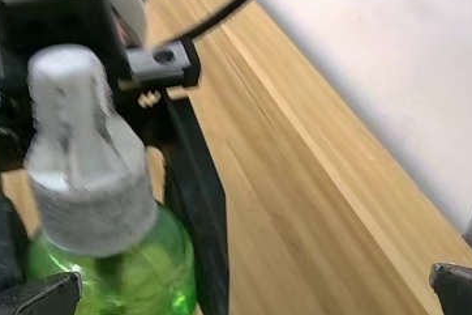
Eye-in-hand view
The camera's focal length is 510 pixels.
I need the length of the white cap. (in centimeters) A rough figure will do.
About 5cm
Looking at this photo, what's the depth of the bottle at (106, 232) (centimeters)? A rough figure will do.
About 12cm
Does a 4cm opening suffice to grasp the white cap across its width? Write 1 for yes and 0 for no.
1
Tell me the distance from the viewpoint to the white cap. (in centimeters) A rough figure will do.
About 10cm
